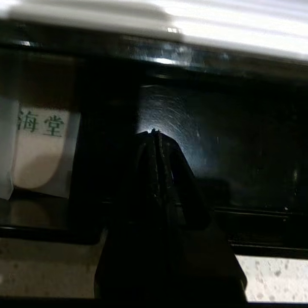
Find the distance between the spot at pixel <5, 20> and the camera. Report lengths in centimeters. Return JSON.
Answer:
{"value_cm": 7.4}
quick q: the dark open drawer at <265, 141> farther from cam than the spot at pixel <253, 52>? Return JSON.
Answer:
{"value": true}
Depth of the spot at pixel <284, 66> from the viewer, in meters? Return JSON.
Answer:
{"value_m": 0.087}
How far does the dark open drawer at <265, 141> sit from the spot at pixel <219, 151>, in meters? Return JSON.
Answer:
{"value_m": 0.024}
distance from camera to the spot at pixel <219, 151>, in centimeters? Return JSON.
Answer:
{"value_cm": 14.6}
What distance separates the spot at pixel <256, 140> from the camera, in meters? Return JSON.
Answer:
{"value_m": 0.146}
